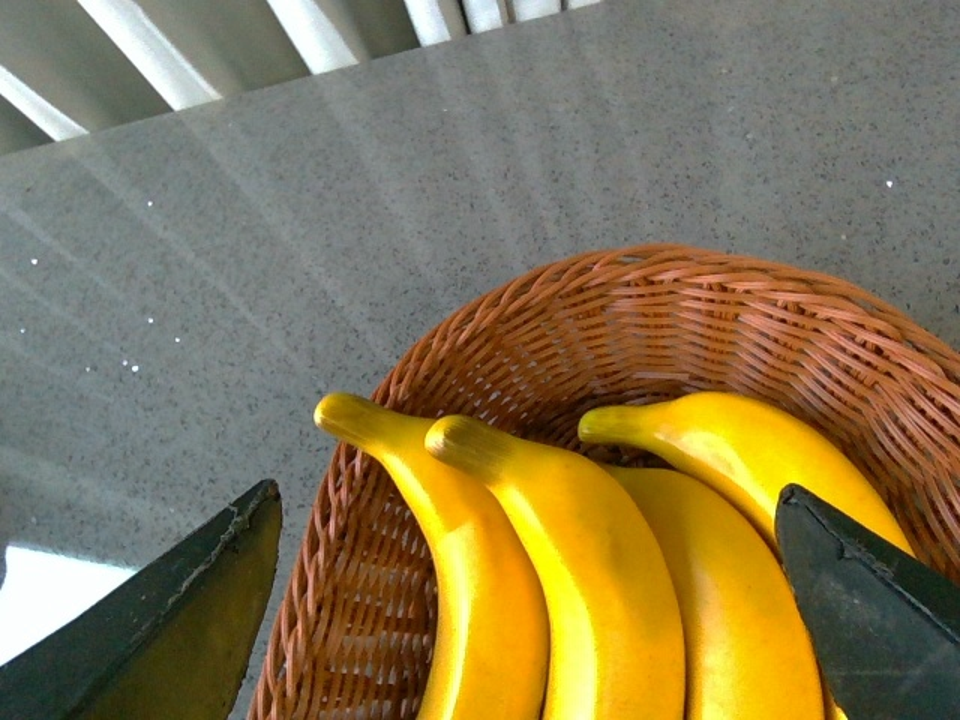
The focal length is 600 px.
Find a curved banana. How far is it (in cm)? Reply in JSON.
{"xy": [738, 443], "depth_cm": 20.3}
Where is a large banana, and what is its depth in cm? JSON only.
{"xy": [488, 671], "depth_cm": 18.9}
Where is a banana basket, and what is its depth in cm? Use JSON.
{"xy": [645, 323], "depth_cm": 23.9}
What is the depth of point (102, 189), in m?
0.492
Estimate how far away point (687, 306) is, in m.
0.229
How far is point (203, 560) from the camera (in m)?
0.076
